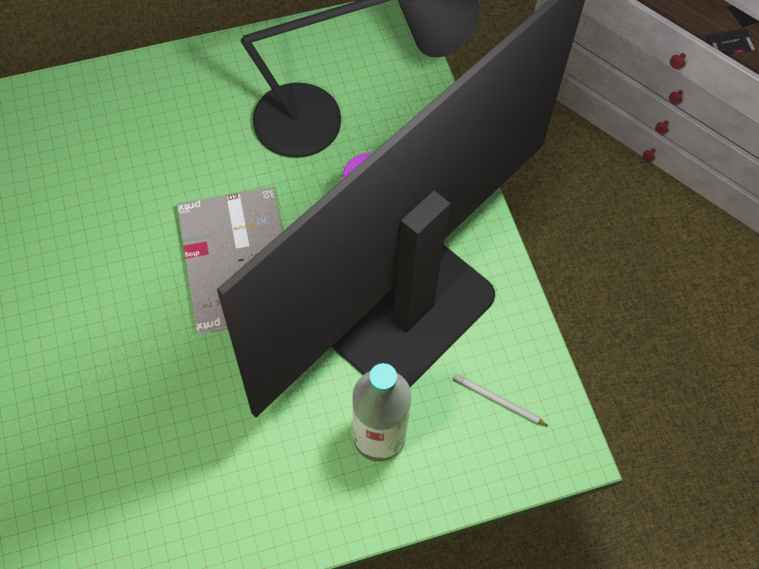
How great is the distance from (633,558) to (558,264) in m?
0.643

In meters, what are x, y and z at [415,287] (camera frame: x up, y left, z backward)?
(-0.003, -0.044, -1.238)

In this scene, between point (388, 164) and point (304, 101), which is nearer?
point (388, 164)

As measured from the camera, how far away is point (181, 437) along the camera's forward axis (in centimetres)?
128.8

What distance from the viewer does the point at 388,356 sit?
1.333m

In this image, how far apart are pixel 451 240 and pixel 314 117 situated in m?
0.281

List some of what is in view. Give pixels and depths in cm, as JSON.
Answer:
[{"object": "bottle", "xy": [380, 413], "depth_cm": 113.8}, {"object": "pen", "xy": [499, 399], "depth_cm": 131.0}]

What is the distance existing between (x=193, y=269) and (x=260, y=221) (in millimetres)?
118

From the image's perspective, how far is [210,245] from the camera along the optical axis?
1400mm

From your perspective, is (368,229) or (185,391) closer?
(368,229)

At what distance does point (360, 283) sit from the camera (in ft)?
3.789

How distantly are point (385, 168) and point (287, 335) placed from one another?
22.3 cm

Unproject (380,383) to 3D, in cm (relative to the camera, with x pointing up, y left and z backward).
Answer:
(-10.9, -0.1, -110.2)

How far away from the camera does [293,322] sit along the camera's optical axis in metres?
1.071

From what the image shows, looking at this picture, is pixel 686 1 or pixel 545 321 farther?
pixel 686 1

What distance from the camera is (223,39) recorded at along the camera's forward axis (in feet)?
5.187

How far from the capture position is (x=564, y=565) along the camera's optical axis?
190.9 cm

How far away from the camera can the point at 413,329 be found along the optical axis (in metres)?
1.352
